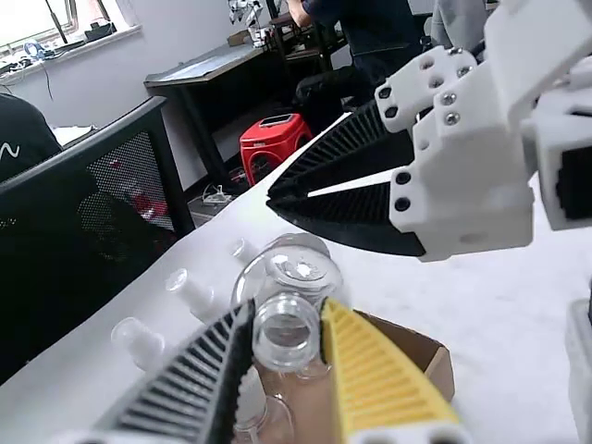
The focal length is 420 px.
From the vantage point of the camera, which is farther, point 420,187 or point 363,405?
point 420,187

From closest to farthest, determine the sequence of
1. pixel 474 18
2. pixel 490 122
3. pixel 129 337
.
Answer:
pixel 490 122 → pixel 129 337 → pixel 474 18

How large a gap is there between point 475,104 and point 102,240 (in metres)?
0.57

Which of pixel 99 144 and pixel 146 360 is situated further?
pixel 99 144

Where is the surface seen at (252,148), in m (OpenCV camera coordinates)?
(-0.189, -0.306, 1.720)

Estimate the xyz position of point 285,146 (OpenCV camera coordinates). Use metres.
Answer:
(-0.049, -0.303, 1.661)

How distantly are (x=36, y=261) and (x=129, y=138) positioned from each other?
0.19m

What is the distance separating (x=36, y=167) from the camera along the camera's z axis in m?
0.47

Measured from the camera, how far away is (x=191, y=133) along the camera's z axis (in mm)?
2109

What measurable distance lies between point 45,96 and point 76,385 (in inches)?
73.95

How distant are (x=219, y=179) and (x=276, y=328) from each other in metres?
2.14

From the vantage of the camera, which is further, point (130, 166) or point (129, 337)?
point (130, 166)

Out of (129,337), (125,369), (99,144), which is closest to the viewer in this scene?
(129,337)

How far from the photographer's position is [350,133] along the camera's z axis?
0.624 feet

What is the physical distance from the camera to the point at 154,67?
2.18 meters

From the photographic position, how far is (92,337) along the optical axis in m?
0.49

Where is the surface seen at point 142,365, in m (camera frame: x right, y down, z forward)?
(-0.091, 0.084, 0.246)

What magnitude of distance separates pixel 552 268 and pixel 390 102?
26.9 cm

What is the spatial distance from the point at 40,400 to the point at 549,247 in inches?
20.60

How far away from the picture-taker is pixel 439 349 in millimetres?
275

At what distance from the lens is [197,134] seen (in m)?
2.08

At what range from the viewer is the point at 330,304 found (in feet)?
0.42

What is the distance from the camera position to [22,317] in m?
0.55
